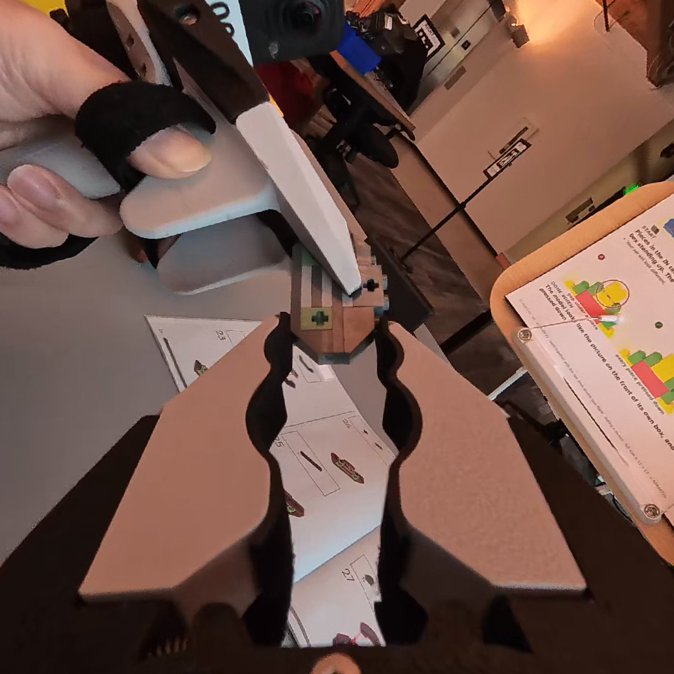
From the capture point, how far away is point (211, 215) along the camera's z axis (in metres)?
0.148

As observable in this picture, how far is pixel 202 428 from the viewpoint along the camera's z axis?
3.56 inches

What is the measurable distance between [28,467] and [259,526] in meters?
0.189

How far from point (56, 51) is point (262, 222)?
0.079m

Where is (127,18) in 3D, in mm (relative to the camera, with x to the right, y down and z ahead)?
(-72, -109, 167)

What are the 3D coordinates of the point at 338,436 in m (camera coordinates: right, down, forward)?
(0.001, 0.082, 0.377)

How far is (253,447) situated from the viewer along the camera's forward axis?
3.36 inches

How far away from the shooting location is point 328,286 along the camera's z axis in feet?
0.480

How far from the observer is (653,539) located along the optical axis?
40.3 cm

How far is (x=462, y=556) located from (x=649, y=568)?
0.085ft

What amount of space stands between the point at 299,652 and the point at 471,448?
47mm

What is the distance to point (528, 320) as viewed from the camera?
1.562ft

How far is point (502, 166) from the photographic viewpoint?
310.0 centimetres

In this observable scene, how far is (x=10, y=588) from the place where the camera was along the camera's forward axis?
0.205 ft

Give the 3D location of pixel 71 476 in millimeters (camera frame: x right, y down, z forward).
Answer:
(-124, 66, 218)

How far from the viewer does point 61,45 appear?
5.91 inches
